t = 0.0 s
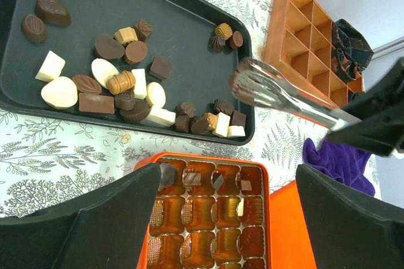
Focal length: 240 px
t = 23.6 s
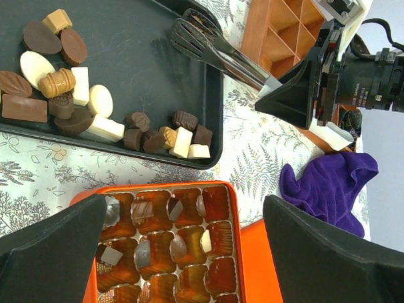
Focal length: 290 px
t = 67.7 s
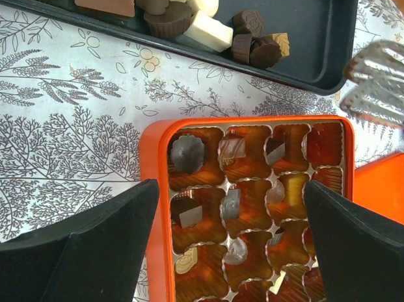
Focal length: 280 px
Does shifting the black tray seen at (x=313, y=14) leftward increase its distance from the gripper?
no
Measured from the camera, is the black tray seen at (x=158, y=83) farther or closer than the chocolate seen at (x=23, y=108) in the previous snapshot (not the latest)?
farther
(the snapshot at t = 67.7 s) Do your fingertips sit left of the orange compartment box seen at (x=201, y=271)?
no
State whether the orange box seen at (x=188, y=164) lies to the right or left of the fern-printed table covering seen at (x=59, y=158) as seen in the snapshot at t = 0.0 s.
right
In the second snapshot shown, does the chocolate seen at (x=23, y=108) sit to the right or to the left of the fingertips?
left
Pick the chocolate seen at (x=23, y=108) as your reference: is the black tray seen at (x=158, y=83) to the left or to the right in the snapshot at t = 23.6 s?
right
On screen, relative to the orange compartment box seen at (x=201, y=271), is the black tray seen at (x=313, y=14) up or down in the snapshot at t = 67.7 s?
up
